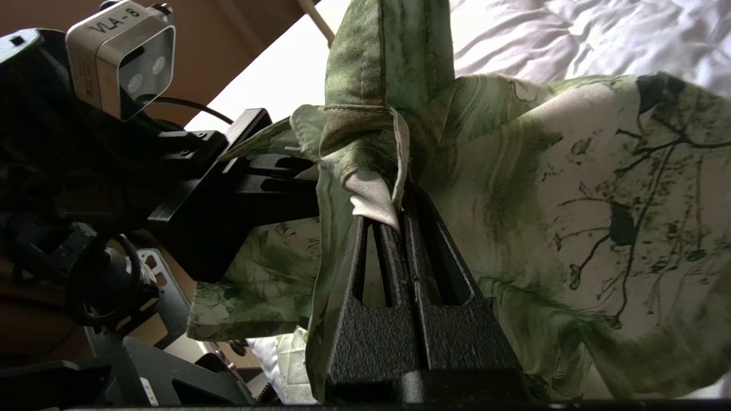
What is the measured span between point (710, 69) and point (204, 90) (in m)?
1.629

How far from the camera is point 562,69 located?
1.786 ft

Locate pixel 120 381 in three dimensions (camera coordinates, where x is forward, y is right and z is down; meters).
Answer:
(0.283, -0.192, 0.137)

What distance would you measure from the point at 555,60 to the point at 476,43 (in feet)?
0.435

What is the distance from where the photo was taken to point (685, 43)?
491 mm

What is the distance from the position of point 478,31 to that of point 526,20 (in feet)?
0.257

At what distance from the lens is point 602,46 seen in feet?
1.764

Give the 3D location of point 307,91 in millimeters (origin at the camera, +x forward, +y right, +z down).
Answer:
(708, -114, -221)

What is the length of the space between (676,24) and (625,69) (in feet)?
0.323

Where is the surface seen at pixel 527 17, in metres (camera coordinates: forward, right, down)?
(0.609, 0.268, -0.315)

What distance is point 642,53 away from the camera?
508 millimetres

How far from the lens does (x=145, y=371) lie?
0.990 feet

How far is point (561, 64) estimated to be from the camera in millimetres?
548

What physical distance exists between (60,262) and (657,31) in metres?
0.861

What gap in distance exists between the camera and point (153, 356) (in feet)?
1.097

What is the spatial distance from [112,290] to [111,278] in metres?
0.019

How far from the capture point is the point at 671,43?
499 mm

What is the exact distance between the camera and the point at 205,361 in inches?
19.79
